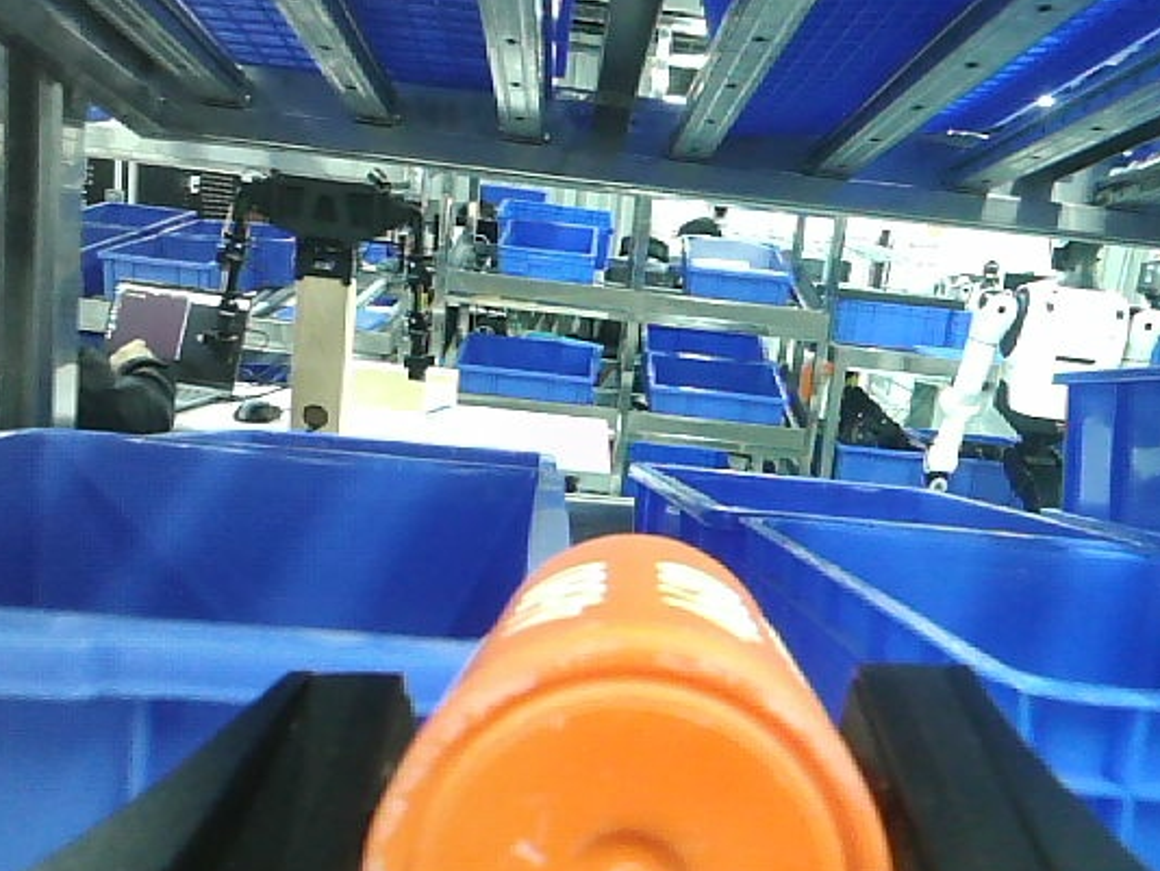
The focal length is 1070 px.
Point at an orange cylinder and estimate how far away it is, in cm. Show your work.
Location: (626, 815)
Edge pixels: (400, 767), (854, 767)
Size in the image = 854 - 400 = 454 px
Real size ≈ 3.7 cm
Distance from the camera = focal length × real size / size in the image = 1070 × 3.7 / 454 = 8.7 cm
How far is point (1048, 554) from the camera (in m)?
0.739
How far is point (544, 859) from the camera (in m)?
0.085
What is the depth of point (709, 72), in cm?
84.3
